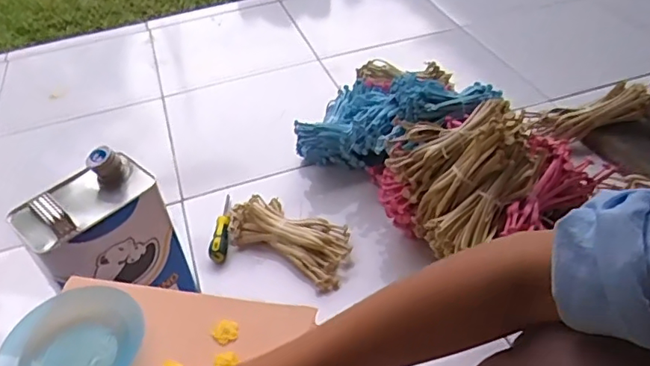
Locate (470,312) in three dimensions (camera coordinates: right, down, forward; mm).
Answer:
(90, 80, 342)

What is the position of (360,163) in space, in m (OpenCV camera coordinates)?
(0.063, -0.035, 0.989)

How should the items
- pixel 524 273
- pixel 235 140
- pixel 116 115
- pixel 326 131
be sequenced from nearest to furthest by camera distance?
pixel 524 273 < pixel 326 131 < pixel 116 115 < pixel 235 140

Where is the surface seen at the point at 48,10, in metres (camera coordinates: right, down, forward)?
(-1.074, -0.673, 2.160)

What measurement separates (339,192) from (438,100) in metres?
0.268

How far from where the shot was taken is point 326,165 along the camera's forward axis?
1039 millimetres

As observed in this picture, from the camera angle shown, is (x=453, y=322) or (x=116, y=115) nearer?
(x=453, y=322)

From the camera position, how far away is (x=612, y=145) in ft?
3.203

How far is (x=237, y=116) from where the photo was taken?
56.38 inches

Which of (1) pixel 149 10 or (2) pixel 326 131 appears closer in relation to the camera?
(2) pixel 326 131

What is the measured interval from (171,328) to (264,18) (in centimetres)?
130.2

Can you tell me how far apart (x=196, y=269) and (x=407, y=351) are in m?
0.562

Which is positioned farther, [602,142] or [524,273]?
[602,142]

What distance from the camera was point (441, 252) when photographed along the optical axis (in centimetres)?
77.1

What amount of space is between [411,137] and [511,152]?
145 millimetres

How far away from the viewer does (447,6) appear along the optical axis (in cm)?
174.7

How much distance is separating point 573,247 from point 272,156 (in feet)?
4.030

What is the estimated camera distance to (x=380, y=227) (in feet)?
3.372

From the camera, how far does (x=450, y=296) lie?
34.2 centimetres

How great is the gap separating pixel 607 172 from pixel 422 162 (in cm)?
28.5

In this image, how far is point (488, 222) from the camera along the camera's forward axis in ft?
2.470

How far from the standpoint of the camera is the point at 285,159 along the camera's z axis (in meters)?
1.492

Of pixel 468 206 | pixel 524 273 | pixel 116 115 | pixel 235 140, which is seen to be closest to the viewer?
pixel 524 273
